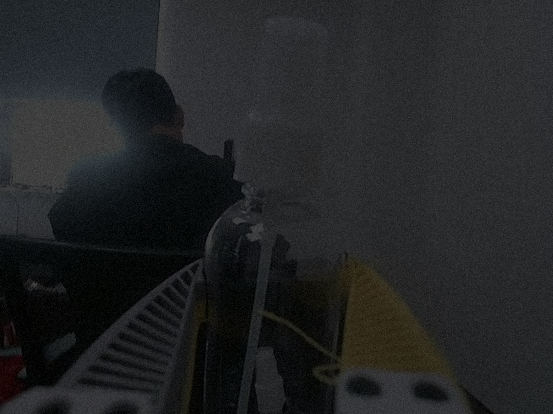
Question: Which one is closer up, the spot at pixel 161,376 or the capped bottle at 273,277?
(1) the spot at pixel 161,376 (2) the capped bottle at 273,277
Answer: (1)

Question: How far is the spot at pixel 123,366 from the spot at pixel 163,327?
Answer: 0.014 meters

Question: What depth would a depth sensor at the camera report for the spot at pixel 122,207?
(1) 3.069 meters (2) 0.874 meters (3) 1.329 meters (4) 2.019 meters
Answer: (2)

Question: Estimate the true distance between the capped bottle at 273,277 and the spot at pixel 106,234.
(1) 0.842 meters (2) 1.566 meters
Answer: (1)

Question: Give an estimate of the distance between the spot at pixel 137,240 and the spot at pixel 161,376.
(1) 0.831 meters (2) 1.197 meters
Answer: (1)

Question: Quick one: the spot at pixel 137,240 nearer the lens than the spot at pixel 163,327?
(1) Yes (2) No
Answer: (2)

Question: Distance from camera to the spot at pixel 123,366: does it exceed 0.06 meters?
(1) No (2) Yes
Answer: (2)

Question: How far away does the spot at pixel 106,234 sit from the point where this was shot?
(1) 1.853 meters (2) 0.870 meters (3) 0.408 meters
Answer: (2)

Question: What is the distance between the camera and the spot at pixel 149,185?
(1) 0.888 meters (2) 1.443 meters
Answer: (1)

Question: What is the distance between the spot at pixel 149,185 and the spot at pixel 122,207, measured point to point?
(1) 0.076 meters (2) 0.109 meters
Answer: (1)

